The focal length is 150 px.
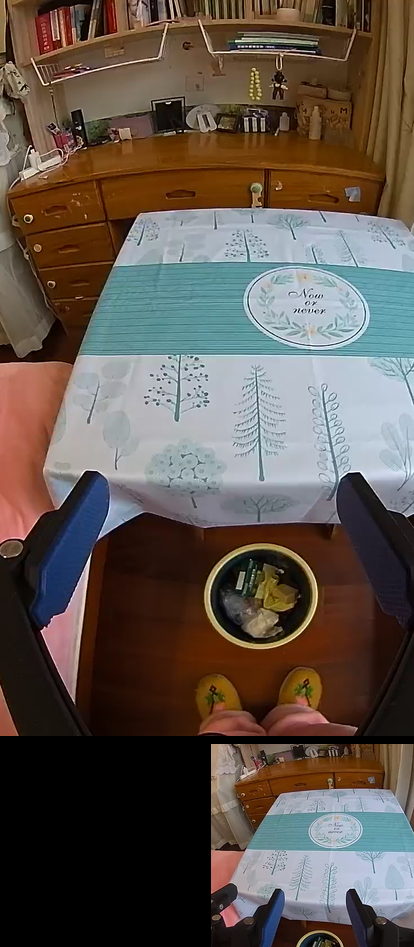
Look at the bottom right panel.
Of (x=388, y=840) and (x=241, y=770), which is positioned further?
(x=241, y=770)

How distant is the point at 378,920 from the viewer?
0.075m

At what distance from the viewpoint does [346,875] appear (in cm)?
40.8

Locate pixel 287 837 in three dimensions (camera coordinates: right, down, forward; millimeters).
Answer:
(-94, -33, 571)

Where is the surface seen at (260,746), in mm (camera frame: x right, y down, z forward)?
(-543, -1040, 1253)

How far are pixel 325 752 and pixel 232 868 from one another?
117.6cm

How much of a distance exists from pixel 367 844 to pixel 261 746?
1.484 meters

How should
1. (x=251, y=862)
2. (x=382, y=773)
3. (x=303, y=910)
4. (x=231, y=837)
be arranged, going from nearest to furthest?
1. (x=303, y=910)
2. (x=251, y=862)
3. (x=382, y=773)
4. (x=231, y=837)

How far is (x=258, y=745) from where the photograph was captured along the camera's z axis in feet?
4.081

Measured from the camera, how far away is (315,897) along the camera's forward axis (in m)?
0.376

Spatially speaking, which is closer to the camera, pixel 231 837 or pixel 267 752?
pixel 267 752

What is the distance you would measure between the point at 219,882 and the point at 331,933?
23.92 inches

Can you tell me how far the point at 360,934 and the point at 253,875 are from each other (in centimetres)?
45.6

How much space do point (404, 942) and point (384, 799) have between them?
2.399 ft

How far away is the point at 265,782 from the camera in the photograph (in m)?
1.040

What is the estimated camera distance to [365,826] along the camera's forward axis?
540 mm

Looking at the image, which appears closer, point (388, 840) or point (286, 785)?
point (388, 840)

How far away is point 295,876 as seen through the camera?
0.437 m

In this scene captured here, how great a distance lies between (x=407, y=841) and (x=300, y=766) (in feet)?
3.159

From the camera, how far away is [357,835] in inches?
20.26

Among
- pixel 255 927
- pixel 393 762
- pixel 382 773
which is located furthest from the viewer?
pixel 382 773

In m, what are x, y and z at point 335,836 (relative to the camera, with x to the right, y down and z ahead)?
(0.080, -0.033, 0.528)

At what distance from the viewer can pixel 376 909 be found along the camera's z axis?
34.2cm
